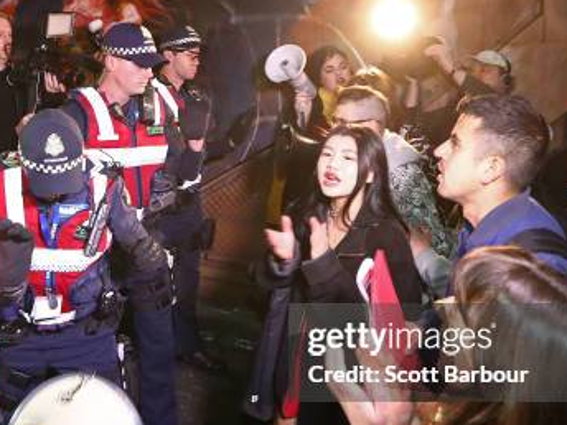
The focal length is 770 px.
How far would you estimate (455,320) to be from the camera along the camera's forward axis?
90.4 inches

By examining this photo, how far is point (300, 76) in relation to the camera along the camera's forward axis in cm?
634

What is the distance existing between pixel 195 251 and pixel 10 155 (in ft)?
8.25

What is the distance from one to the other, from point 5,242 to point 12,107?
3250mm

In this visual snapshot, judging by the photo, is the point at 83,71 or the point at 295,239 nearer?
the point at 295,239

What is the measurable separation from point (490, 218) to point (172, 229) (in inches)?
117

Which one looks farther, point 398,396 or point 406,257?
point 406,257

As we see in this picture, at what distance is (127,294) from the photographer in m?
4.29

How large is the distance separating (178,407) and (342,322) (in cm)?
241

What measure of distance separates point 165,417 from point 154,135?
1.80m

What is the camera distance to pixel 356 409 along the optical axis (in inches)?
81.8

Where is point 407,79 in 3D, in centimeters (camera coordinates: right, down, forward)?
(105, -113, 683)

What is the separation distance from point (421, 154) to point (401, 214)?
4.68 feet

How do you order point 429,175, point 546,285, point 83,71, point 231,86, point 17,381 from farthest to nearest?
point 231,86, point 83,71, point 429,175, point 17,381, point 546,285

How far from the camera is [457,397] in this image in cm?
215

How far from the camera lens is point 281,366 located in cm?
335

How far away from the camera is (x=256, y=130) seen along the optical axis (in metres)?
7.66

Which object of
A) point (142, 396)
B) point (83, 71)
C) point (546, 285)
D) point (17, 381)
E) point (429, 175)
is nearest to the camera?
point (546, 285)

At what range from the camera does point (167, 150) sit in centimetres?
523

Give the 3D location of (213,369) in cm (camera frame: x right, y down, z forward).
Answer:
(-53, 119, 575)

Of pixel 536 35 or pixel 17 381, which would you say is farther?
pixel 536 35

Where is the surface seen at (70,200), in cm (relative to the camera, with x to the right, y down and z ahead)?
(-93, -6, 331)

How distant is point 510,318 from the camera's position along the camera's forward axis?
6.51 ft
